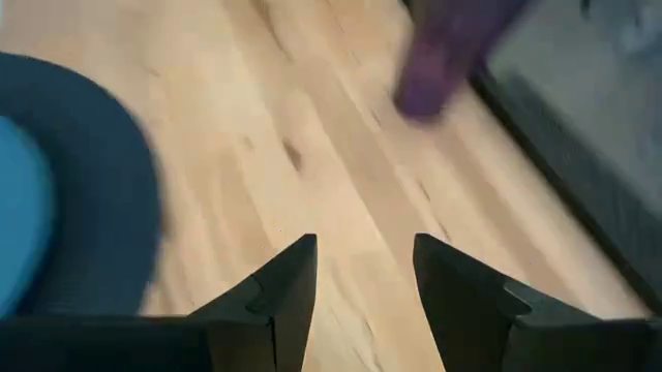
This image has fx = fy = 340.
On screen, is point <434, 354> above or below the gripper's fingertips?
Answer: below
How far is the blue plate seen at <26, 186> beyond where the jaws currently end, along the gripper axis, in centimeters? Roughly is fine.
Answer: 13 cm
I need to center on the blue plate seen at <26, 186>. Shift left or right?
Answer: left
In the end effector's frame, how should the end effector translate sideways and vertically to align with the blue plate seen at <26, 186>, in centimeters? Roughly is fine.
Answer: left 24 cm and down 3 cm
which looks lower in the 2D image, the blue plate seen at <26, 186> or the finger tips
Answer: the finger tips
